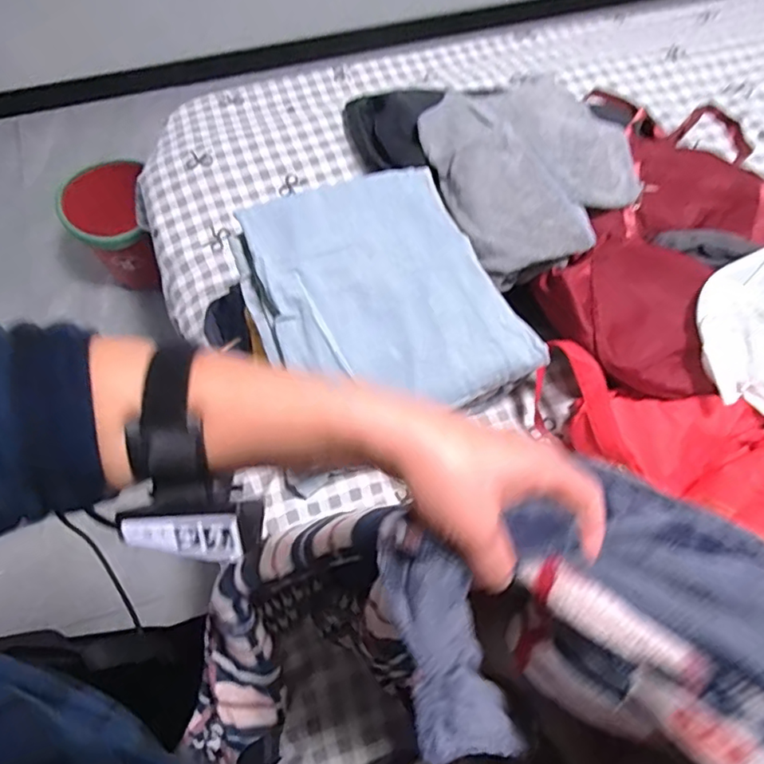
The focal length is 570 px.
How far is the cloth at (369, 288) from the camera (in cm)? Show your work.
Opposite edges: (263, 347), (547, 347)
True size ≈ 32.5 cm
Size in the image = 547 - 263 = 284 px
Distance from the camera = focal length * true size / size in the image = 570 * 32.5 / 284 = 65.2 cm
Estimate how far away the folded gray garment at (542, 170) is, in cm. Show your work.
Opposite edges: (449, 92), (538, 272)
True size ≈ 27.2 cm
Size in the image = sqrt((538 - 449)^2 + (272 - 92)^2) = 201 px
Distance from the camera = focal length * true size / size in the image = 570 * 27.2 / 201 = 77.1 cm
